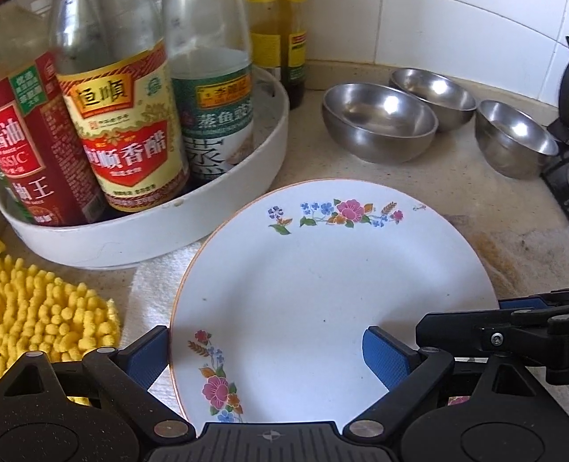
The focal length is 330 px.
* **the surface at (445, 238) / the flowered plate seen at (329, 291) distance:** 7.0 centimeters
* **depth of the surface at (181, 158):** 20.6 centimeters
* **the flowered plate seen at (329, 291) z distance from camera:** 15.9 centimeters
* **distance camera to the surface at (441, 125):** 34.3 centimeters
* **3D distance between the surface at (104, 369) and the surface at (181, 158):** 15.6 centimeters
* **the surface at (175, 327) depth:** 13.7 centimeters
